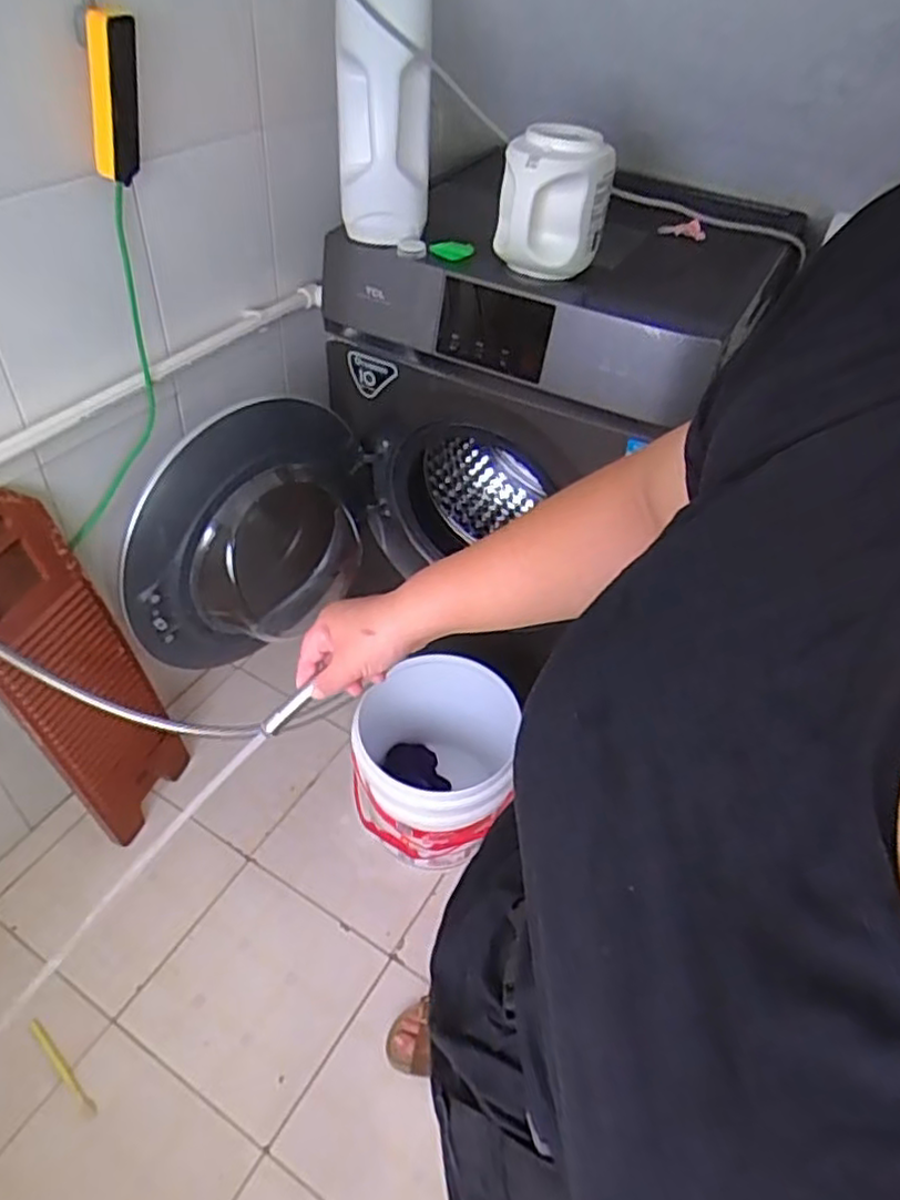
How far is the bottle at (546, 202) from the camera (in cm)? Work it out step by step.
Edges: (553, 123), (553, 281)
Actual span ≈ 20.3 cm
Span in the image = 281 − 123 = 158 px
Focal length ≈ 750 px
Depth = focal length × actual span / span in the image = 750 × 20.3 / 158 = 96.4 cm
